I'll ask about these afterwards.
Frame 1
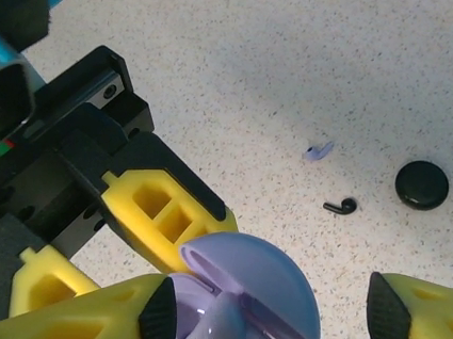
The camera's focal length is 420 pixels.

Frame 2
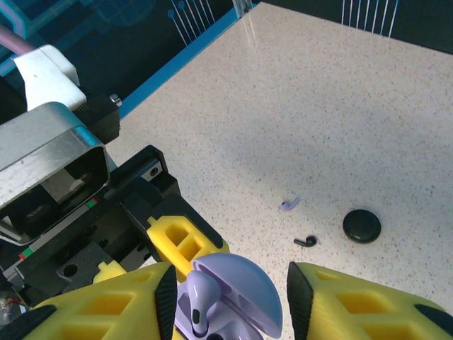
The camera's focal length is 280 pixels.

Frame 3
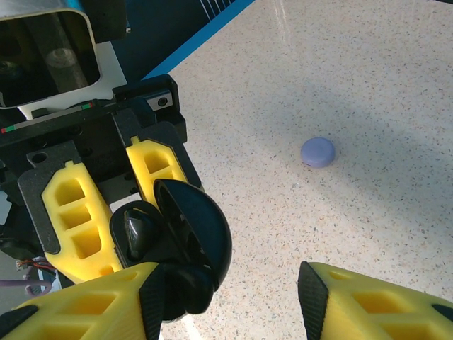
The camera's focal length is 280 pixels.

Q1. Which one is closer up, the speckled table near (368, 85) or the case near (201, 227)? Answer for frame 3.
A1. the case

